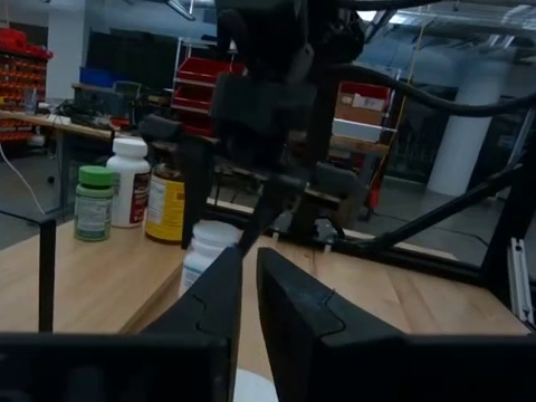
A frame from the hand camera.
- Which way, and how far, should the hand shift sideways to be centered on the round white cap at [214, 232]? Give it in metres.
- Close to 0.016 m to the left.
- Is the gripper going to be short of the round white cap at [214, 232] even after moving 0.08 m in the direction it points? Reply YES or NO.
- YES
